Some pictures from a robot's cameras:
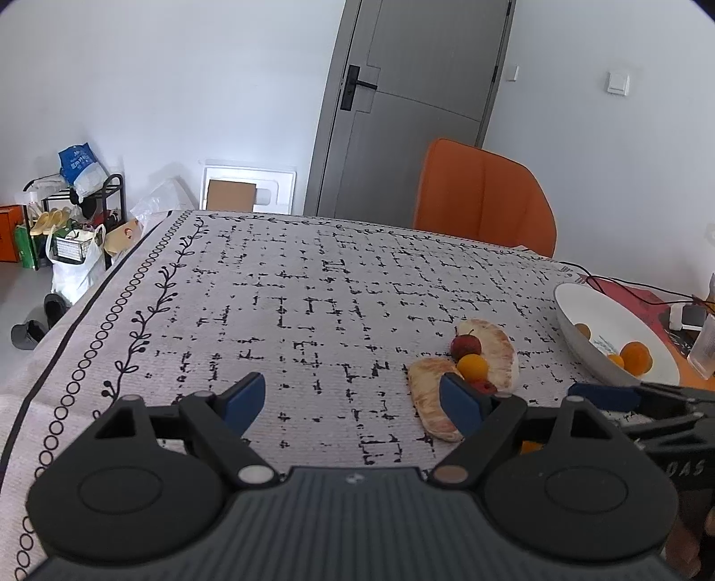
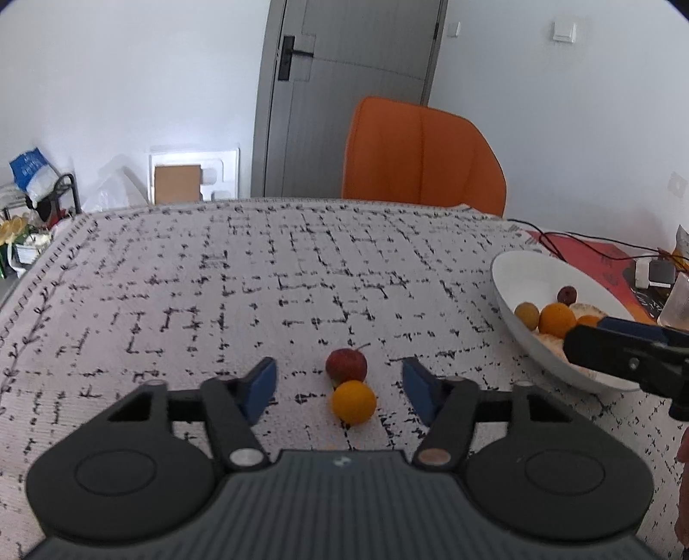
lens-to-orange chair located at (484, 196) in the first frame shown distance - 0.82 m.
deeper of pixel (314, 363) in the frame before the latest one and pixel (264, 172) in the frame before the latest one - Pixel (264, 172) in the frame before the latest one.
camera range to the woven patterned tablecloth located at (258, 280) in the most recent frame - 0.27 m.
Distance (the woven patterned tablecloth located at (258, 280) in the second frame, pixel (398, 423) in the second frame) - 0.16 m.
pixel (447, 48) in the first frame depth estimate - 1.31 m.
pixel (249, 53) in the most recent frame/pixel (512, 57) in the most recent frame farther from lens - Pixel (249, 53) in the most recent frame.
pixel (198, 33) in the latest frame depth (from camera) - 1.02 m.
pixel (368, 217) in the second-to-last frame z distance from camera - 1.76 m.
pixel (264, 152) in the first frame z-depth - 1.50 m.
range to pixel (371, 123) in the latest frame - 0.61 m.
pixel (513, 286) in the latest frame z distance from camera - 0.29 m.
